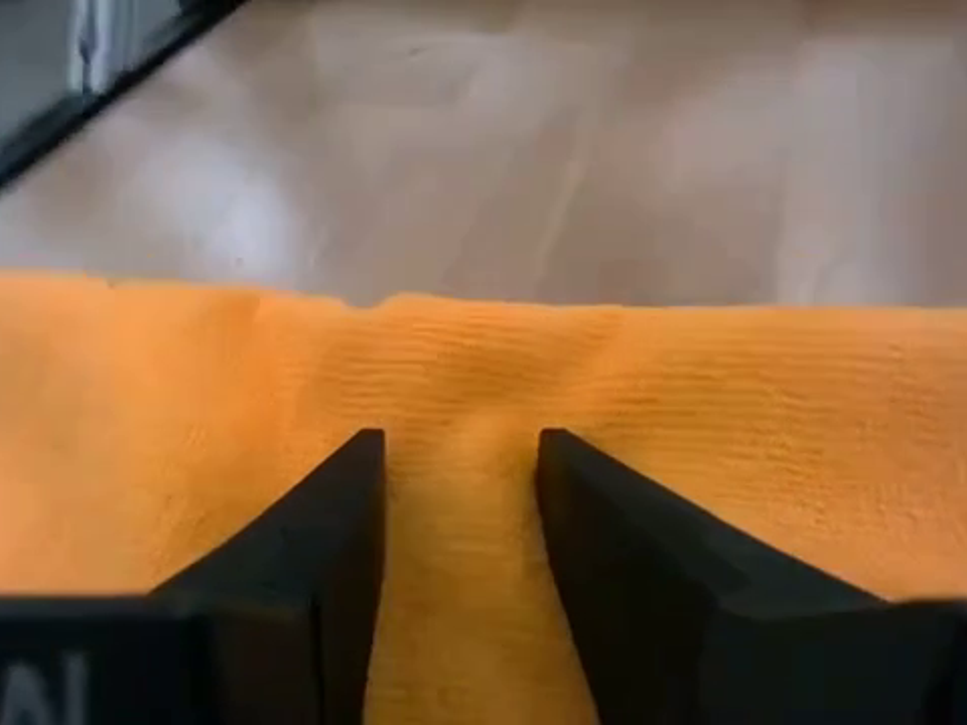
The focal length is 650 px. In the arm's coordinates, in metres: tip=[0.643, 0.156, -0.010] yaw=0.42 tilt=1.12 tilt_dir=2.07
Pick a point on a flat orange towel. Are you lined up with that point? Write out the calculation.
Flat orange towel: pixel (456, 405)
Going straight down, the gripper lands at: (471, 484)
Error right in the picture ≈ -0.001 m
Error up in the picture ≈ 0.014 m
Picture right, in the arm's axes = (cos(yaw), sin(yaw)) = (cos(0.42), sin(0.42)) = (0.913, 0.408)
Picture up, in the arm's axes = (-sin(yaw), cos(yaw)) = (-0.408, 0.913)
Move = error right * picture right + error up * picture up = -0.001 * (0.913, 0.408) + 0.014 * (-0.408, 0.913) = (-0.007, 0.012) m
Target = tip + move = (0.643, 0.156) + (-0.007, 0.012) = (0.636, 0.168) m
Length of the move = sqrt((-0.007)^2 + 0.012^2) = 0.014 m
Lined up (within 0.02 m)? 0.014 < 0.02, so yes
